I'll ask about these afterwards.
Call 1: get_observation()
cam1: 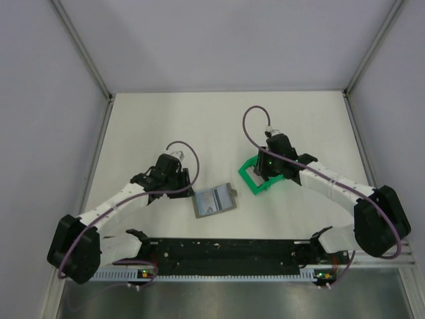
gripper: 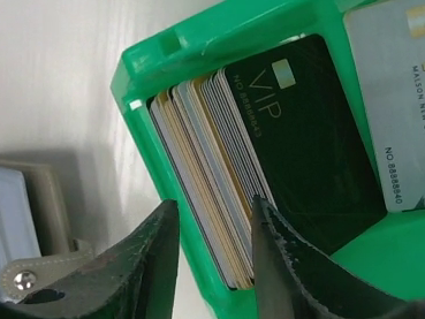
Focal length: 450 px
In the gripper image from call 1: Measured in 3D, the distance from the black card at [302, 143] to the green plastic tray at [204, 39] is 68 mm.
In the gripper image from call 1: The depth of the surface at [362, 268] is 182 mm.
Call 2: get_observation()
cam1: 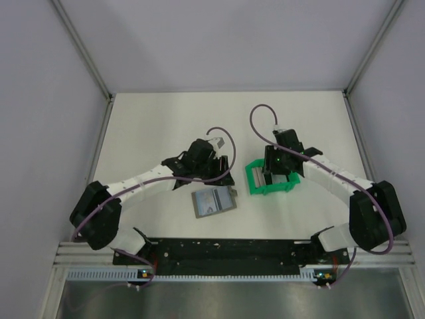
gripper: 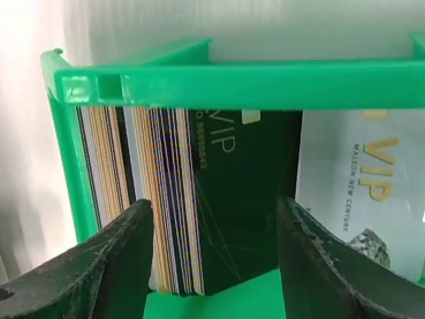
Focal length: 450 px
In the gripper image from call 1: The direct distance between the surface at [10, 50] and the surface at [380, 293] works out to 244 mm.
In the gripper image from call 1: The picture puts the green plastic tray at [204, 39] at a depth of 133 mm.
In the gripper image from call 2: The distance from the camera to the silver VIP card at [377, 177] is 172 mm.
